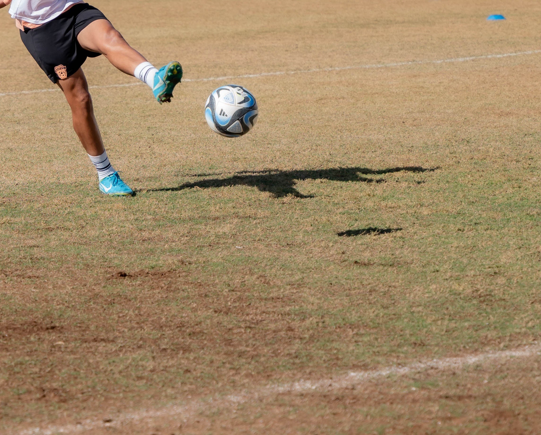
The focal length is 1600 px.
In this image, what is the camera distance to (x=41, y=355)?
600 centimetres

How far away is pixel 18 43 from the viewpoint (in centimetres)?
1779

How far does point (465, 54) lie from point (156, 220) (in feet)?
25.2

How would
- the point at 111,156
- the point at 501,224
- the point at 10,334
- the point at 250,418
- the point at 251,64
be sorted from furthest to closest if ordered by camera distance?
the point at 251,64 → the point at 111,156 → the point at 501,224 → the point at 10,334 → the point at 250,418

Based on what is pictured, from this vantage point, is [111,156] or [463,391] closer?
[463,391]

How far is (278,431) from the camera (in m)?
5.07

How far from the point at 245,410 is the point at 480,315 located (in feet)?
4.71

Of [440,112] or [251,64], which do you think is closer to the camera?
[440,112]

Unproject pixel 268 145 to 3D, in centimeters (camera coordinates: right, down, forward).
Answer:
(-1, -48, 1069)

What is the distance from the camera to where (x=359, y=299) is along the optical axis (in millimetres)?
6666

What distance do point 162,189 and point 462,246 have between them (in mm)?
2282

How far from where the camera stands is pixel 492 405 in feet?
17.3

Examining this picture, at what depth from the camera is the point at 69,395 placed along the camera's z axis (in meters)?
5.51

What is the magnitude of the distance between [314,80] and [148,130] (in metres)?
2.70

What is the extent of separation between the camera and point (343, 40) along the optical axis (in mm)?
17150

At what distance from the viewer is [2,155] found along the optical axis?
10472mm

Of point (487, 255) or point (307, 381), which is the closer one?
point (307, 381)

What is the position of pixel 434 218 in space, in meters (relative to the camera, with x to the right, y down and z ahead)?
(0.84, 0.01, 8.24)

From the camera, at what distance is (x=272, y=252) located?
7.60 meters

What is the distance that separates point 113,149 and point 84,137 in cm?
158

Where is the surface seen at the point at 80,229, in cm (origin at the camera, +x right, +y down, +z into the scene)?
(-96, 6, 822)

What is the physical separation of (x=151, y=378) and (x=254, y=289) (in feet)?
4.30

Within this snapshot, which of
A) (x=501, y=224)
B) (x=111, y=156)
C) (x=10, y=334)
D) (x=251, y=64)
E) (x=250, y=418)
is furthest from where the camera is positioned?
(x=251, y=64)
